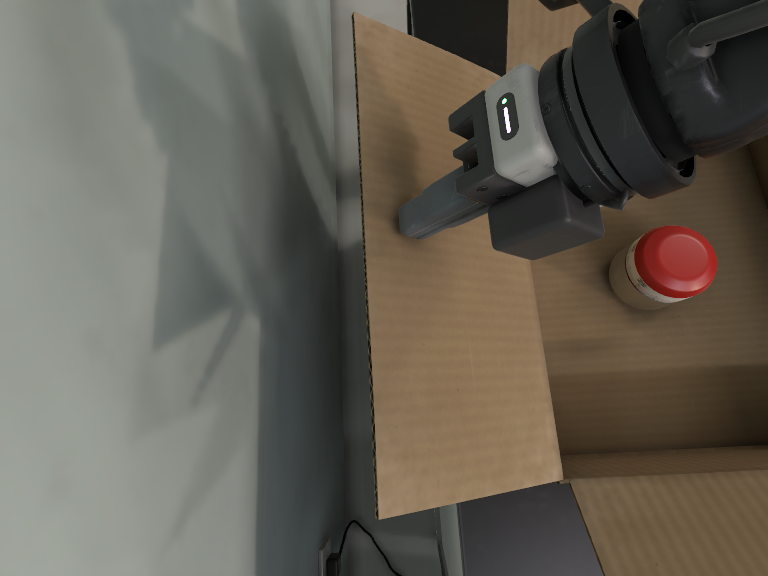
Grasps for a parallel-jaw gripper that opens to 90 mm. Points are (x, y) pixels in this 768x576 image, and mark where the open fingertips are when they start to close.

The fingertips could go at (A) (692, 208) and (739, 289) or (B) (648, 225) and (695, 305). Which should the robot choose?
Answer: B

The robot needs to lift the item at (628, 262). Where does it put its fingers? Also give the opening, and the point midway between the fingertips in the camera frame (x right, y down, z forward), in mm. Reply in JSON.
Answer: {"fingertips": [[628, 230], [689, 311]], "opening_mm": 83, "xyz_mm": [235, -16, 362]}

